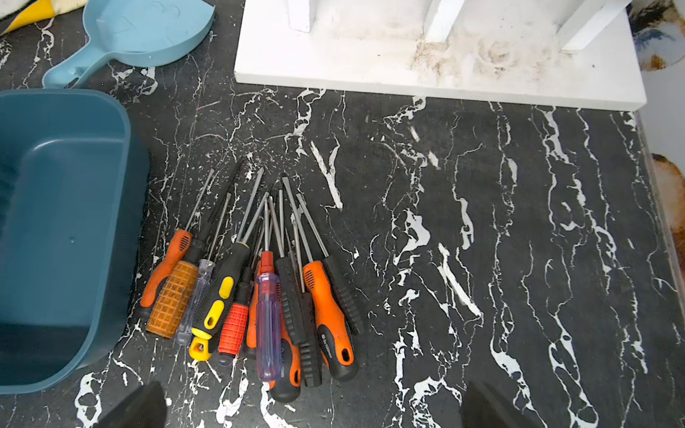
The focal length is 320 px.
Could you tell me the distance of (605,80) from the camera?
0.390 metres

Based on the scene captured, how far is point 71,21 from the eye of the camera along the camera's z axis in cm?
38.1

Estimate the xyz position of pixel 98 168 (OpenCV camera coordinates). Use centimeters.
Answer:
(-27.0, -4.7, 32.9)

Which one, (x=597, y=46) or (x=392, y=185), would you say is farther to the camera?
(x=597, y=46)

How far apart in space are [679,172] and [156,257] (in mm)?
595

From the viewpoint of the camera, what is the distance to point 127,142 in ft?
0.888

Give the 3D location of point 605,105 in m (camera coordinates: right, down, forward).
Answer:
(0.296, -0.114, 0.391)

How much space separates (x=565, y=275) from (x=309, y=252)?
258 mm

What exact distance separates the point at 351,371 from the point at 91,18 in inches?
18.58

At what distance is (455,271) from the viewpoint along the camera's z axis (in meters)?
0.332

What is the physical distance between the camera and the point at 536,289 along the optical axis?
33.3 cm

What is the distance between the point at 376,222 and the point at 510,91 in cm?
21.0

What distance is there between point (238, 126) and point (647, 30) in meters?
0.535

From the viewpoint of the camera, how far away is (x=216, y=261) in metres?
0.316

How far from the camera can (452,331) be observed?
0.316 metres

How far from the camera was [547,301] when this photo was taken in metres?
0.331

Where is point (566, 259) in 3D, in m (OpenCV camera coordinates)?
(0.226, 0.044, 0.344)

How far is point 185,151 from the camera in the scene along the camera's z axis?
0.345 m

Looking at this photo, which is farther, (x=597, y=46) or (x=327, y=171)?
(x=597, y=46)

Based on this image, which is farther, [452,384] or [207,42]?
[207,42]

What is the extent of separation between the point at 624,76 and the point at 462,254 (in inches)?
10.80
